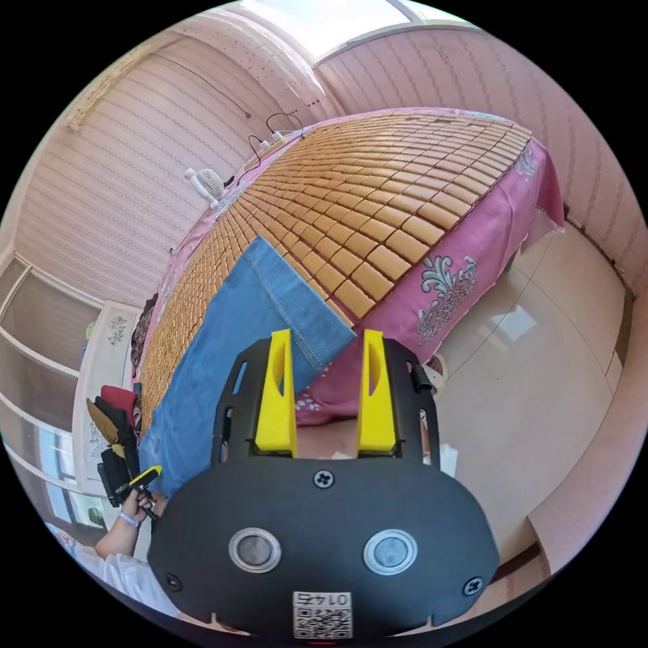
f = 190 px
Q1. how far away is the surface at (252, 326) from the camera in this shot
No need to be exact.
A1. 0.25m.

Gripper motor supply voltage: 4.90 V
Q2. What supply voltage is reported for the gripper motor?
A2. The gripper motor supply voltage is 4.90 V.

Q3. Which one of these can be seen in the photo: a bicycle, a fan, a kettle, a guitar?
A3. Fan

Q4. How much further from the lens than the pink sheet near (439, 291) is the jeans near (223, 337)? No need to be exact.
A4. I'd say 0.10m.

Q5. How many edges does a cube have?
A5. A cube has 12 edges.

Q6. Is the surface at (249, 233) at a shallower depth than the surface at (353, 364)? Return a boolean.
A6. false

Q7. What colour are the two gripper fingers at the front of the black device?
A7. Yellow

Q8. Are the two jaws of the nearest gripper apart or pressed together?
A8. The two jaws are apart, with a gap between them.

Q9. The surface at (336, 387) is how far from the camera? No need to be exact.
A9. That's 0.20m.

